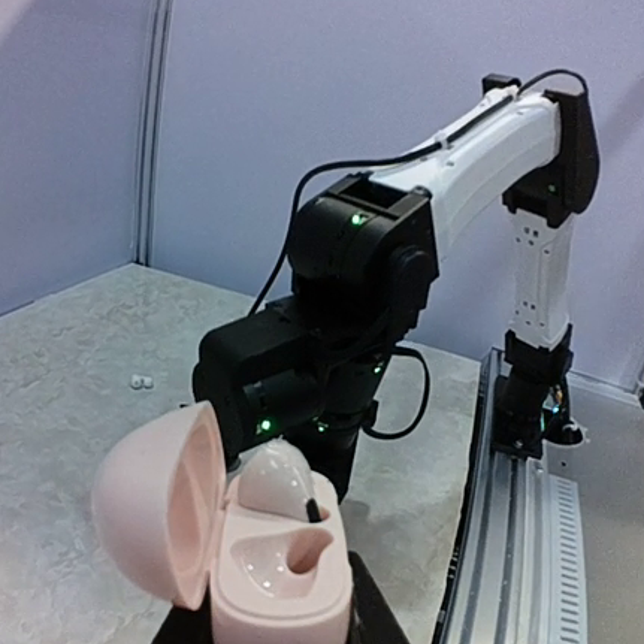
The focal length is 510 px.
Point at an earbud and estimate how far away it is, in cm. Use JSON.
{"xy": [275, 484], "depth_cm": 8.3}
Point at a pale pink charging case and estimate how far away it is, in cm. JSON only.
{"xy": [177, 531], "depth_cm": 6.6}
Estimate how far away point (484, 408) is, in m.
0.655
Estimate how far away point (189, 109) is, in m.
0.937
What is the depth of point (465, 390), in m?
0.701
